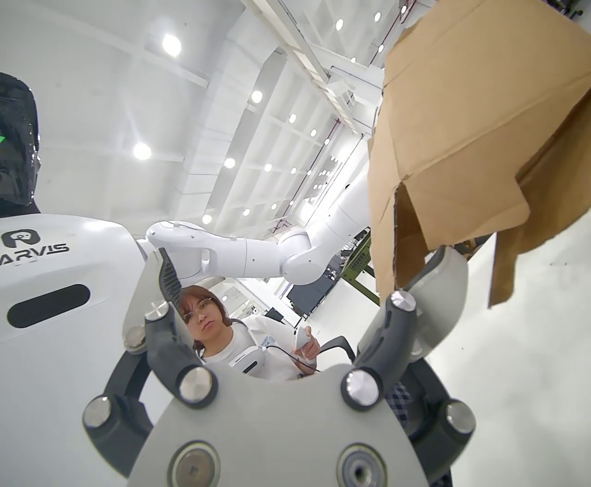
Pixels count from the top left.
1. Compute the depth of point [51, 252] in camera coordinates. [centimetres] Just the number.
21.4
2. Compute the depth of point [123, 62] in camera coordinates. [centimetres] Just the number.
276.5
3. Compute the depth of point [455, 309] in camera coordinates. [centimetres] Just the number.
8.2
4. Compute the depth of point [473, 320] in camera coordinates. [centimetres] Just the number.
34.2
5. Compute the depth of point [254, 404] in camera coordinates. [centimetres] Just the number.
5.5
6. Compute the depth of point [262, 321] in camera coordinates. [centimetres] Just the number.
86.5
